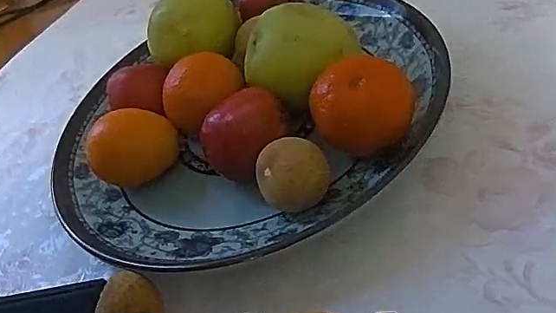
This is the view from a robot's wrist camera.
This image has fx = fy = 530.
From the viewpoint of the camera, is the blue patterned plate near (x=193, y=218) to the right or left of the orange near (x=362, y=101)? Answer: left
Which direction on screen, down or up, brings the orange near (x=362, y=101) to the blue patterned plate near (x=193, y=218)? Answer: down
Is the width of the orange near (x=362, y=101) greater than 3 inches? Answer: no
